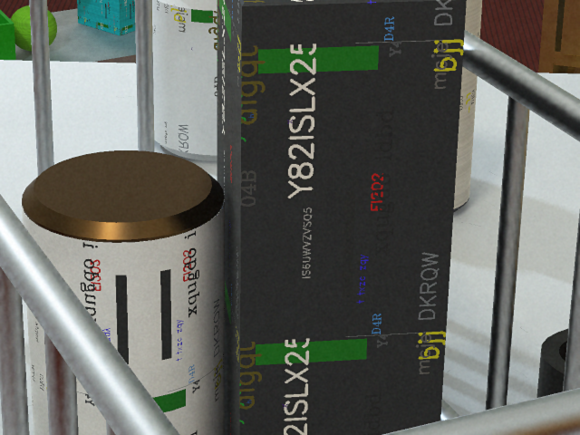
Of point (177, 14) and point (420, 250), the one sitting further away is point (177, 14).
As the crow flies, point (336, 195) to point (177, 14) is 13 in.
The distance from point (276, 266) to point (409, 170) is 2 in.
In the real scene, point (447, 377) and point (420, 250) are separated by 6 in, point to point.
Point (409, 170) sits 22 in from the camera.
